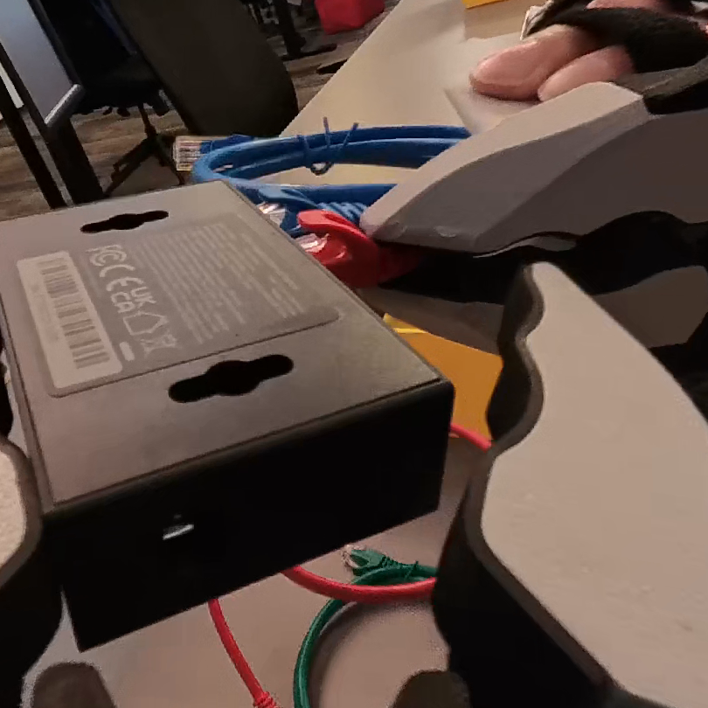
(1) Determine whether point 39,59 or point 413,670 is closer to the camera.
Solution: point 413,670
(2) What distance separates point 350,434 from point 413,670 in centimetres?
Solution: 33.6
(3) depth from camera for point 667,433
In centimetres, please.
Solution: 9.4
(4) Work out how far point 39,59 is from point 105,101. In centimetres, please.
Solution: 218.1
